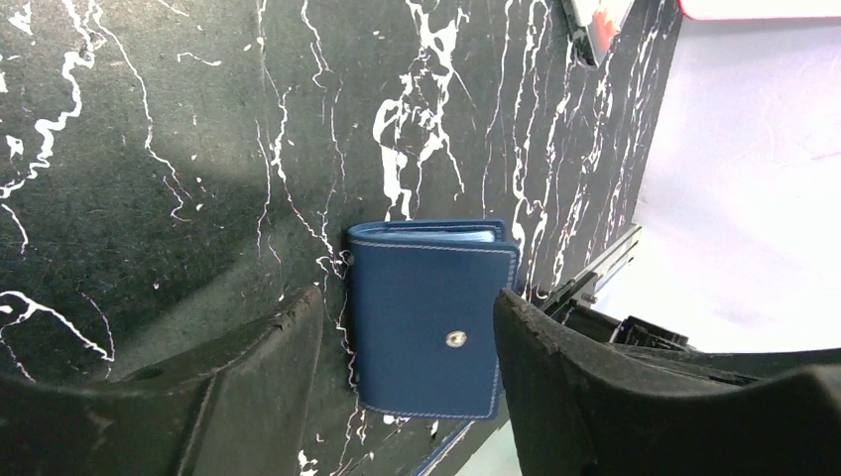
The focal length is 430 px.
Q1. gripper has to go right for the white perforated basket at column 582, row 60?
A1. I can't find the white perforated basket in this picture.

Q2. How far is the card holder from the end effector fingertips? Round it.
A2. Estimated at 6 centimetres.

